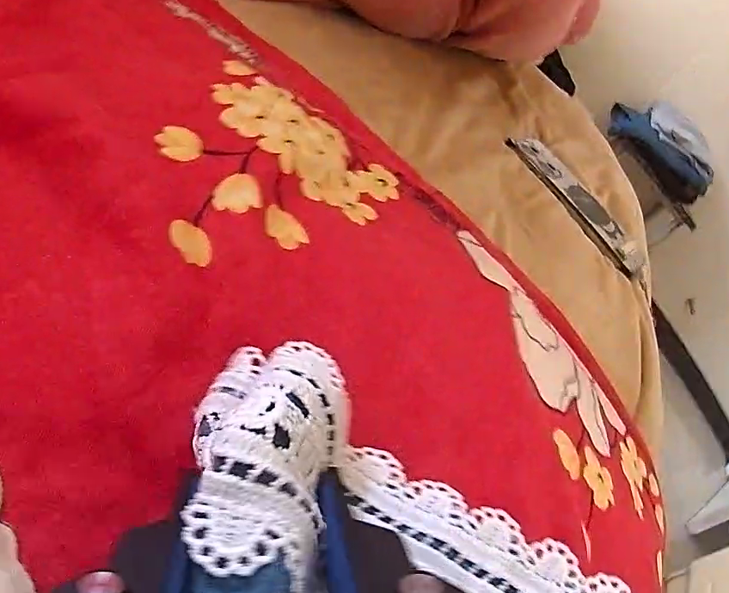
**What's the 3D distance the surface at x=46, y=38 to the surface at x=412, y=102? Give it in cm. Roughly is fine. Don't use digits.**
twenty-four centimetres

**Estimate the distance between the camera and the surface at x=412, y=102. Give it in cm. Roughly is fine. Don't use digits.**
thirty-five centimetres

**What is the Euclidean distance between the surface at x=506, y=507 and the surface at x=585, y=145? Give it in cm. Roughly is fine. Don't use digits.**
fifty-six centimetres

